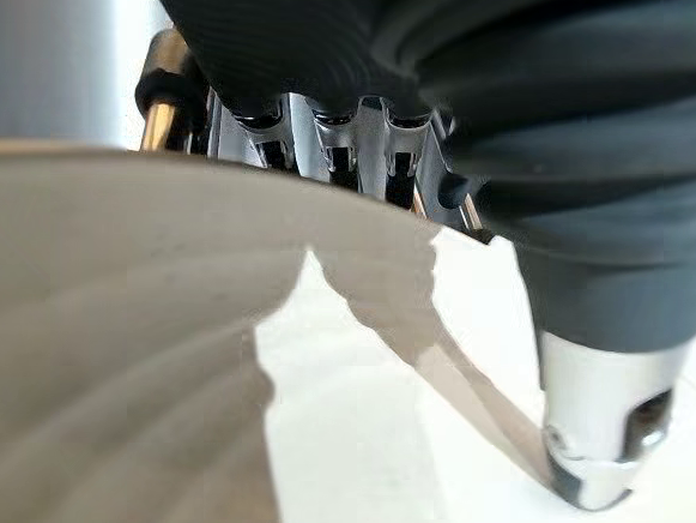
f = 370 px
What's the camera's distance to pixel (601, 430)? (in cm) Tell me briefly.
The depth is 7 cm.
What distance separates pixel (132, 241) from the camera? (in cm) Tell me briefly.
Roughly 7 cm.
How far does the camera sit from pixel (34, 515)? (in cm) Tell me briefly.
It's roughly 6 cm from the lens.
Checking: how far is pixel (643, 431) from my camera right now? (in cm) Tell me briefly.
It's about 7 cm away.
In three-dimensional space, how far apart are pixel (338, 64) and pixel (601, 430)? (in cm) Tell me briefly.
Somewhere around 8 cm.
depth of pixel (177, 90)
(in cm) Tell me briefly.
10 cm or so.
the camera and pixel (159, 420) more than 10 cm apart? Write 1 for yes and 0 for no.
0
